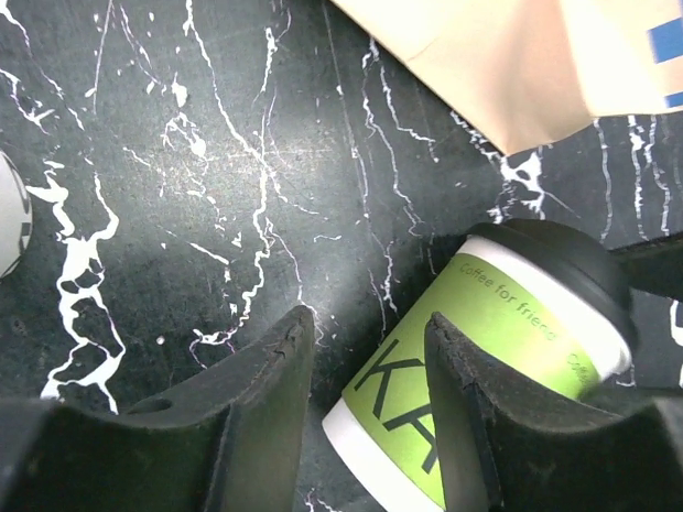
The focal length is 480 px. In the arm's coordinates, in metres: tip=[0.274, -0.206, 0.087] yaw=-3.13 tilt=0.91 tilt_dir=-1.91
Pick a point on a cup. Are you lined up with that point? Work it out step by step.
Cup: at (530, 289)
Going straight down, the gripper lands at: (301, 295)
Gap right in the image ≈ 0.069 m
Gap up in the image ≈ 0.006 m
Image right, in the arm's axes = (cos(yaw), sin(yaw)) = (cos(-3.13), sin(-3.13)) = (-1.000, -0.012)
Image up, in the arm's axes = (-sin(yaw), cos(yaw)) = (0.012, -1.000)
Move = gap right × image right + gap up × image up = 0.069 × (-1.000, -0.012) + 0.006 × (0.012, -1.000) = (-0.069, -0.007) m
Goal = tip + move = (0.274, -0.206) + (-0.069, -0.007) = (0.205, -0.213) m
Length of the move = √((-0.069)² + (-0.007)²) = 0.069 m
Lined up (within 0.02 m)? 0.069 ≥ 0.02, so no
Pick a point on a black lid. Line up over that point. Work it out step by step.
Black lid: at (550, 242)
Going straight down, the gripper lands at: (301, 295)
Gap right in the image ≈ 0.082 m
Gap up in the image ≈ 0.024 m
Image right, in the arm's axes = (cos(yaw), sin(yaw)) = (cos(-3.13), sin(-3.13)) = (-1.000, -0.012)
Image up, in the arm's axes = (-sin(yaw), cos(yaw)) = (0.012, -1.000)
Move = gap right × image right + gap up × image up = 0.082 × (-1.000, -0.012) + 0.024 × (0.012, -1.000) = (-0.082, -0.025) m
Goal = tip + move = (0.274, -0.206) + (-0.082, -0.025) = (0.192, -0.231) m
Length of the move = √((-0.082)² + (-0.025)²) = 0.086 m
Lined up already (within 0.02 m)? 0.086 ≥ 0.02, so no
